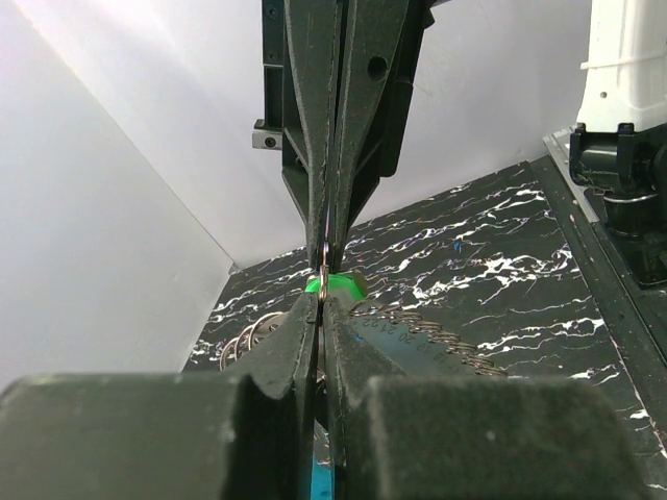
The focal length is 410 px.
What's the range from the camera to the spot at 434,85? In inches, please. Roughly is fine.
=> 27 inches.
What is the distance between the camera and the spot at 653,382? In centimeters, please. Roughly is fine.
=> 37 centimeters.
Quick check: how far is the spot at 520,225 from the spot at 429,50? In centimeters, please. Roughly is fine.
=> 32 centimeters.
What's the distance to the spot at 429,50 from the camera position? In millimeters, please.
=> 662 millimeters.
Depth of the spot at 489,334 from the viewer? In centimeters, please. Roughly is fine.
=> 49 centimeters.
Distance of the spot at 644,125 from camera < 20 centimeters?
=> No.
